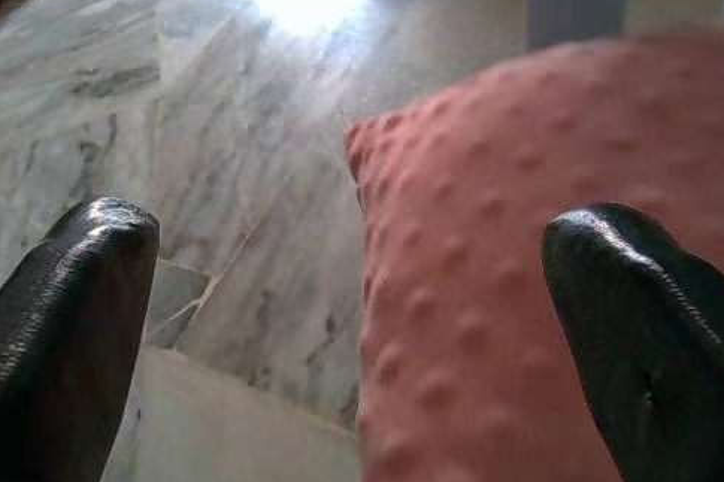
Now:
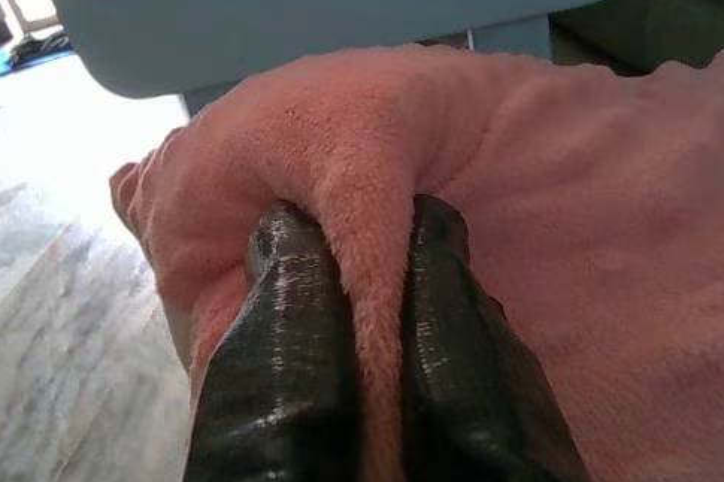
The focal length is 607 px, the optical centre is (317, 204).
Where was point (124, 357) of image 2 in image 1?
[306, 143]
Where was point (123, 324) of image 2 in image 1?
[305, 110]
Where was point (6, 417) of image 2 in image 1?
[190, 183]
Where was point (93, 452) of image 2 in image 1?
[274, 231]
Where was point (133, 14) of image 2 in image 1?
out of view
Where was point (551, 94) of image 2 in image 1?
moved
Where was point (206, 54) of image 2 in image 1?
out of view
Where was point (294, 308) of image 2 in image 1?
on the gripper
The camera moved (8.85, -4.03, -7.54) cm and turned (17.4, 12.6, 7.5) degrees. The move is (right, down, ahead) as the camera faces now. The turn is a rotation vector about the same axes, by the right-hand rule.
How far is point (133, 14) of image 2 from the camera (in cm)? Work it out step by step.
In image 1: out of view, so can't triangulate
Depth ~ 34.7 cm
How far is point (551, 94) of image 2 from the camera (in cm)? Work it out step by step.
In image 1: it moved, so can't triangulate
Depth ~ 13.4 cm
